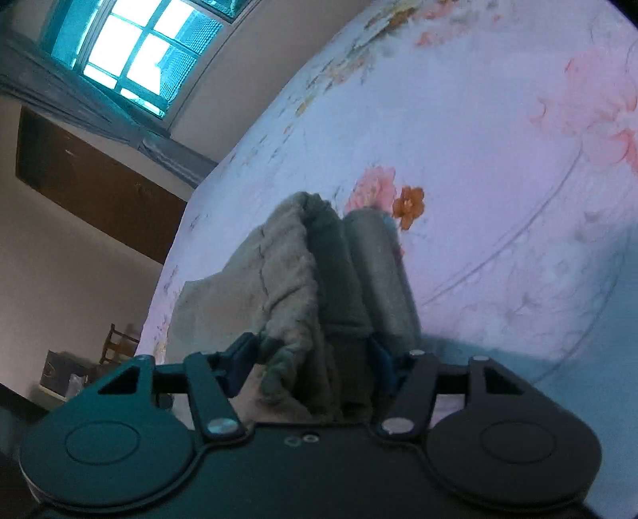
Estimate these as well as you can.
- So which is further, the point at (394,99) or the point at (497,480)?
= point at (394,99)
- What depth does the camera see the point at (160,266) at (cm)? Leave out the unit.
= 251.4
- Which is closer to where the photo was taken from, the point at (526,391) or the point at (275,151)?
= point at (526,391)
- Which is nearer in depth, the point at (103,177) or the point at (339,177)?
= point at (339,177)
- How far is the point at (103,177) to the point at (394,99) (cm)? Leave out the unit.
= 232.9
